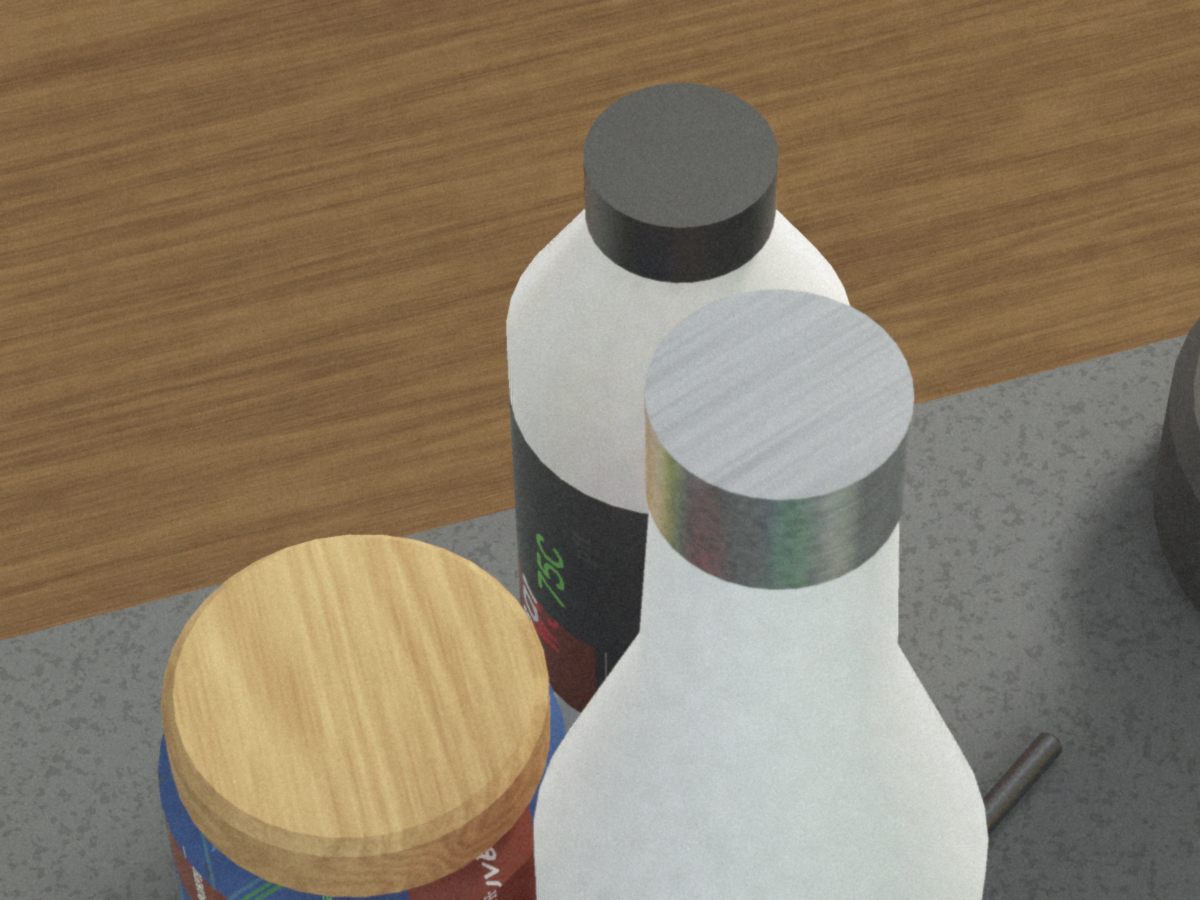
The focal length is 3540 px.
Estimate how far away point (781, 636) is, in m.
0.406
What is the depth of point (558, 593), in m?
0.603
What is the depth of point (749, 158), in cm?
54.3
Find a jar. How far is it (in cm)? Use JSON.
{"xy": [356, 730], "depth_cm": 51.3}
